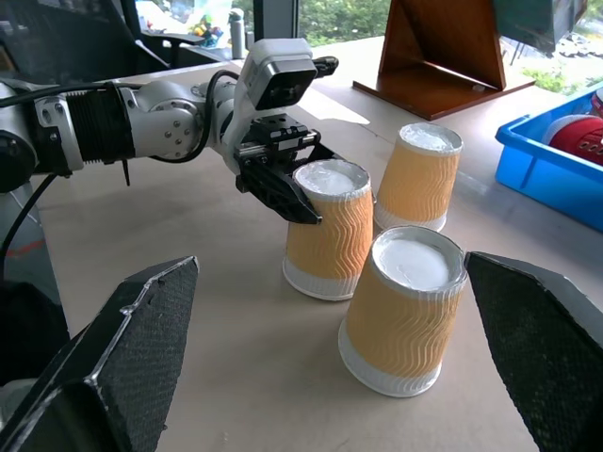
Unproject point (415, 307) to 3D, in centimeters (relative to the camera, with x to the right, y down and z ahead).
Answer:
(6.4, 4.2, 19.7)

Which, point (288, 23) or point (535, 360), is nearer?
point (535, 360)

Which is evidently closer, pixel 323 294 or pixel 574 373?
pixel 574 373

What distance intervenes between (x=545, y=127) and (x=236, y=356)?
1.446 ft

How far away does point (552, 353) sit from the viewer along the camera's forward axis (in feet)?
0.221

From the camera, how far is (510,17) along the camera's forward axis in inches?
18.66

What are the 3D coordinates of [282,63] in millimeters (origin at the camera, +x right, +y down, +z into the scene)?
(-10, -112, 250)

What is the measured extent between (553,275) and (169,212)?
0.336 m

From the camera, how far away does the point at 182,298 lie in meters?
0.089

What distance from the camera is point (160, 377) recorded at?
7.4 centimetres

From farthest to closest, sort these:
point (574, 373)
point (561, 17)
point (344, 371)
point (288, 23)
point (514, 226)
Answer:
1. point (288, 23)
2. point (561, 17)
3. point (514, 226)
4. point (344, 371)
5. point (574, 373)

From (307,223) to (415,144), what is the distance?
125 mm

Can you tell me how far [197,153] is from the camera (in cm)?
34.0

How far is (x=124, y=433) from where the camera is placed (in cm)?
6.1

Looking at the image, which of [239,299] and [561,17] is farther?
[561,17]

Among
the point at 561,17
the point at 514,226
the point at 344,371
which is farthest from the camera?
the point at 561,17

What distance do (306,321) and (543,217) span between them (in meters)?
0.276

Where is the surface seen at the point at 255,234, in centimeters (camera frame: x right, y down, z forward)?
(-3.7, 0.6, 33.9)

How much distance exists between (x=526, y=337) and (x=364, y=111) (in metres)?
0.522

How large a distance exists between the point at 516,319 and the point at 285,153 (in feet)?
0.777

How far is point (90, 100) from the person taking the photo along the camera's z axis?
28.3 centimetres

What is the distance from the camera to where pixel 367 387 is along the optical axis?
0.232m

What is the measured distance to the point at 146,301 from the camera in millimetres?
71
